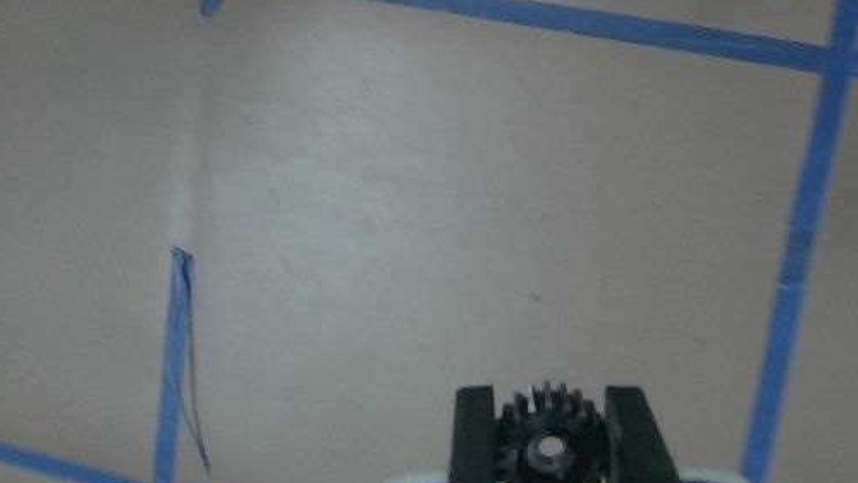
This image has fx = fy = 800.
> Estimate depth: the small black bearing gear. [cm] Just the number.
15.0
